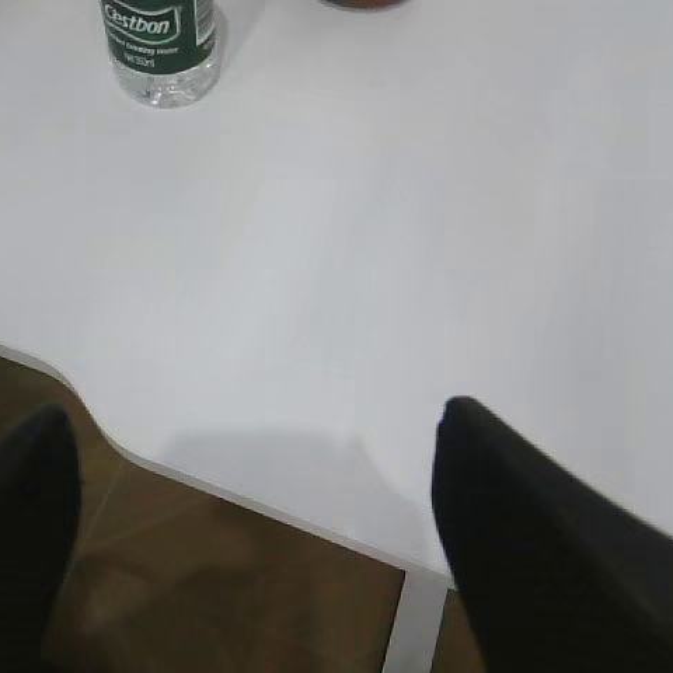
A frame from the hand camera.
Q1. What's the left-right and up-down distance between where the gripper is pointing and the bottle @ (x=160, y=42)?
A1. left 0.042 metres / up 0.054 metres

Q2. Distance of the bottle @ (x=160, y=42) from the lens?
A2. 0.322 metres

